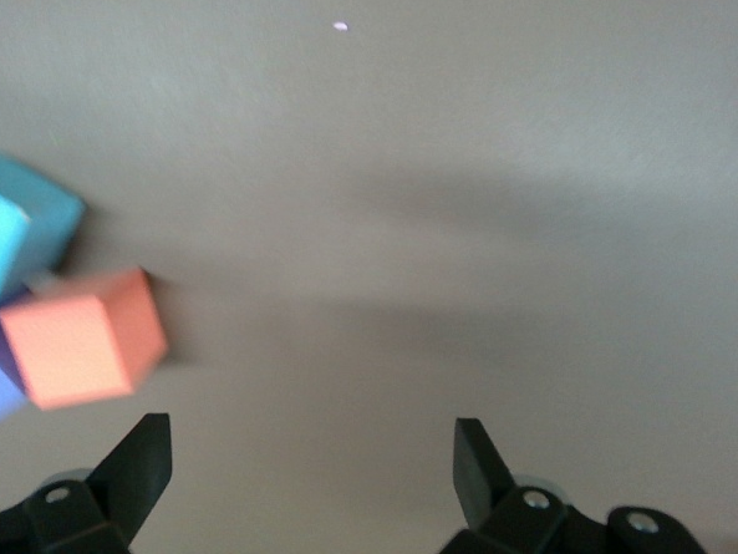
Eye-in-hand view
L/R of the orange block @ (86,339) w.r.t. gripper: left
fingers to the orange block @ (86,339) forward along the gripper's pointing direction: 0.11m
